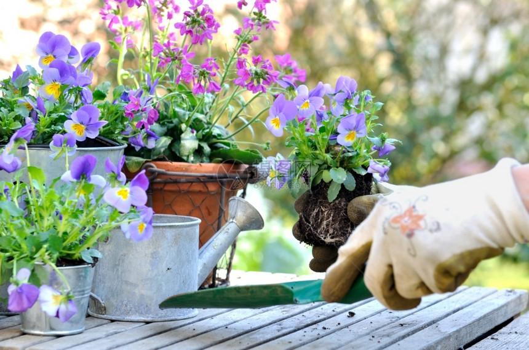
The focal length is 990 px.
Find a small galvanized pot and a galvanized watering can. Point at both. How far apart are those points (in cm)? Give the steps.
Small galvanized pot: pixel (56, 282), depth ≈ 84.9 cm
Galvanized watering can: pixel (162, 265), depth ≈ 92.9 cm
Offset in the image plane ≈ 8.3 cm
Depth offset = 92.9 - 84.9 = 8.0 cm
Straight-line distance = sqrt(offset in the image plane^2 + depth offset^2) = sqrt(8.3^2 + 8.0^2) = 11.5 cm
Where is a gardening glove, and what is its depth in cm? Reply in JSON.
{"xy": [353, 215], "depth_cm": 96.9}
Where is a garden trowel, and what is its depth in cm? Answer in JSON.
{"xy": [262, 296], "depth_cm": 85.4}
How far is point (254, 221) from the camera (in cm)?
102.4
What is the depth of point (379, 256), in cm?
78.5
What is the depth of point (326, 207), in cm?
98.8
